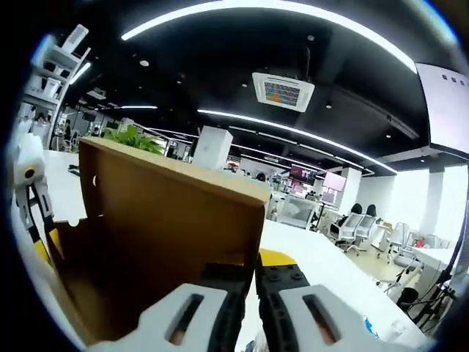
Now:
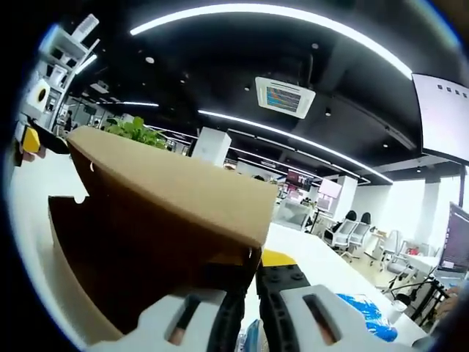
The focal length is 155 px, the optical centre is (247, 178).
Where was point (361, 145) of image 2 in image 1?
[363, 136]
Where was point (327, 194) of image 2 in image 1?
[332, 187]
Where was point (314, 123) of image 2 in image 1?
[315, 116]
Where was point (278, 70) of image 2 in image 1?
[274, 65]
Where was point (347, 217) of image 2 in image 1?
[353, 210]
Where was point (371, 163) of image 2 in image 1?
[374, 154]
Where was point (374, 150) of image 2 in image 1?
[377, 141]
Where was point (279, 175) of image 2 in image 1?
[283, 170]
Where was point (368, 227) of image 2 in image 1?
[374, 219]
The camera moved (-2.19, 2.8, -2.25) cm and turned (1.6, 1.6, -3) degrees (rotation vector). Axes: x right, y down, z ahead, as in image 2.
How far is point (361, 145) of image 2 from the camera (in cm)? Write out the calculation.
Match in image 1: (363, 136)
Lens distortion: too large to triangulate
Depth ≈ 307.4 cm
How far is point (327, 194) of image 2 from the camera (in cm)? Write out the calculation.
Match in image 1: (332, 187)
Lens distortion: too large to triangulate
Depth ≈ 322.6 cm
